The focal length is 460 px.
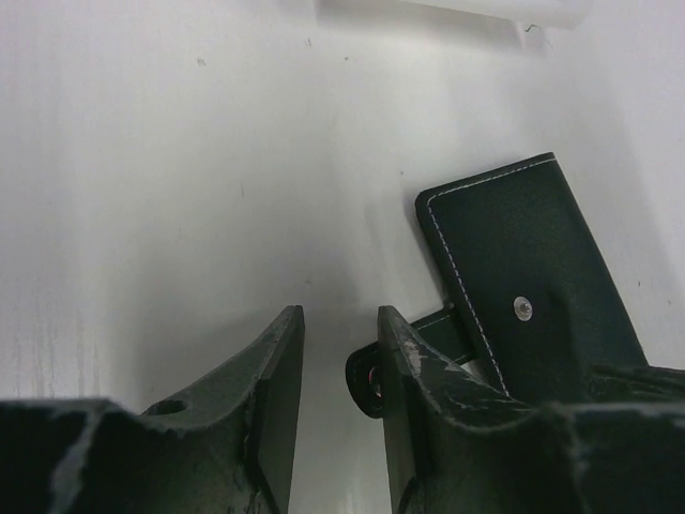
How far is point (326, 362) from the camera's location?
0.155 m

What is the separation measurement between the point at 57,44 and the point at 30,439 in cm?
15.7

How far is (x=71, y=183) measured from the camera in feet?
0.458

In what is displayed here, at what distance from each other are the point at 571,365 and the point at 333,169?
11.5 cm

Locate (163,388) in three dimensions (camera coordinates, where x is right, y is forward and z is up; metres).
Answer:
(-0.053, 0.136, -0.039)

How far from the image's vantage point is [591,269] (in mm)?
185

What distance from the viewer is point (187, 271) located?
0.146m

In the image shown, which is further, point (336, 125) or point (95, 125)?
point (336, 125)

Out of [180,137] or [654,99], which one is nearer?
[180,137]

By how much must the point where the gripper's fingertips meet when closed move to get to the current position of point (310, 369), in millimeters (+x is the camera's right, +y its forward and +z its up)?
(-9, 4, -18)

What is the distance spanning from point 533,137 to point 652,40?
5.18 inches

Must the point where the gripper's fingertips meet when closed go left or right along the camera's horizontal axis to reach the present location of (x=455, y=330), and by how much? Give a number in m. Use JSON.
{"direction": "right", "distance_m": 0.042}

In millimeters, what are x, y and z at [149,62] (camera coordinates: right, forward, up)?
(-66, 157, 66)

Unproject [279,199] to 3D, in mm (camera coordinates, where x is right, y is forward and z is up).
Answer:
(-22, 163, 20)

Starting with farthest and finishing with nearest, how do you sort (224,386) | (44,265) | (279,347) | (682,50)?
(682,50) > (44,265) > (279,347) > (224,386)

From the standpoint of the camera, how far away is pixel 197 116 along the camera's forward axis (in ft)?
0.522

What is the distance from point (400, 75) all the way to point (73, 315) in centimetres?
15.2

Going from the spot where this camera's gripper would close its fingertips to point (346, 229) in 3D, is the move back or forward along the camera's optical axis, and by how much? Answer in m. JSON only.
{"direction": "forward", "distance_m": 0.020}

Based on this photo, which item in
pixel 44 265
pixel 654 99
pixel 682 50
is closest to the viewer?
pixel 44 265

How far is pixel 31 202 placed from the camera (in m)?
0.134

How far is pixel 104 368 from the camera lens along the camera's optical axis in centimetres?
13.1

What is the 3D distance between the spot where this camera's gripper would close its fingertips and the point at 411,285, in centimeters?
3.7

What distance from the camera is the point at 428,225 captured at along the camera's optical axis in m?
0.167

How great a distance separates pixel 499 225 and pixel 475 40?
10.0 cm

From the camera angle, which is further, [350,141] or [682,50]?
[682,50]

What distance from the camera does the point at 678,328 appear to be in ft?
0.728
